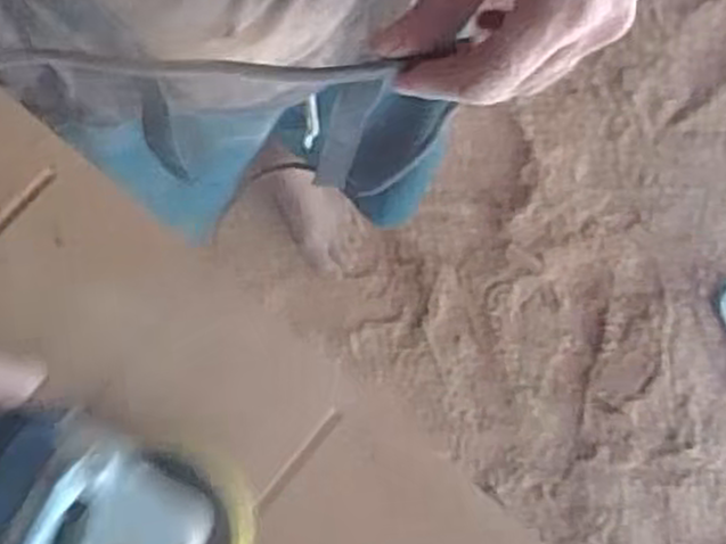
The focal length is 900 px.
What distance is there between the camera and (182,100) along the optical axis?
1.729 ft

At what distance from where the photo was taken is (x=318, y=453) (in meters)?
0.48

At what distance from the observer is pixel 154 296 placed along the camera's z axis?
0.47 m

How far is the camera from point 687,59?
1.41m

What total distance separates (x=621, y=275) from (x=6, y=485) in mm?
1095

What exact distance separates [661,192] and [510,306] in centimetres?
29.1

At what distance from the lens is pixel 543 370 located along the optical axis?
4.209 feet

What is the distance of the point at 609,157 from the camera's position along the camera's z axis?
1352 millimetres

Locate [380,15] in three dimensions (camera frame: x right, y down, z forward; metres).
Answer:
(0.009, -0.137, 0.488)

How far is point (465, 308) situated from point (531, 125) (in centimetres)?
29.3

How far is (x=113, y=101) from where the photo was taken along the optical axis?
0.54 meters

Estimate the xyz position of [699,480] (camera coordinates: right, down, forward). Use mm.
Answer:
(464, 290, 1238)

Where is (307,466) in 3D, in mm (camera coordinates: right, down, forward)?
(-30, 104, 476)

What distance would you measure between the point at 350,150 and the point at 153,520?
352 millimetres

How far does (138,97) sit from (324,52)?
117 mm

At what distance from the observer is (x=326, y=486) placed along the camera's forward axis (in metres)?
0.47

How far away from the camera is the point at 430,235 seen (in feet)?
4.30
